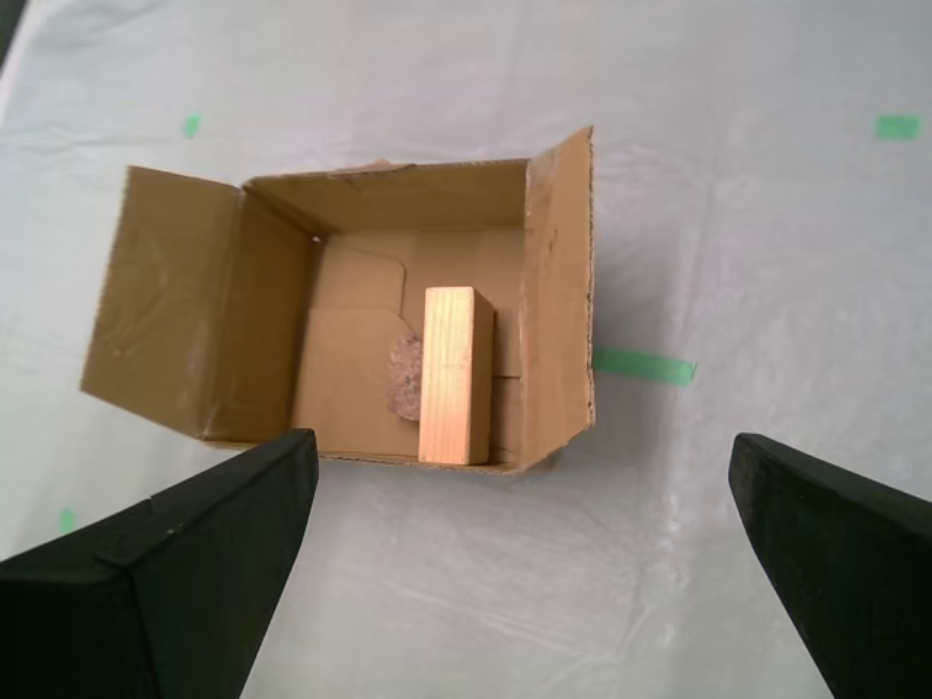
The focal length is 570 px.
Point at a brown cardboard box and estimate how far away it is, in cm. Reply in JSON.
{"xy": [257, 302], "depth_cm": 42.9}
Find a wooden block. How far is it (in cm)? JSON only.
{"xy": [457, 313], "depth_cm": 38.4}
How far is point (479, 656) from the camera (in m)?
0.397
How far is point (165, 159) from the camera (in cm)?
58.7
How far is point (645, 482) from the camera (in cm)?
39.2
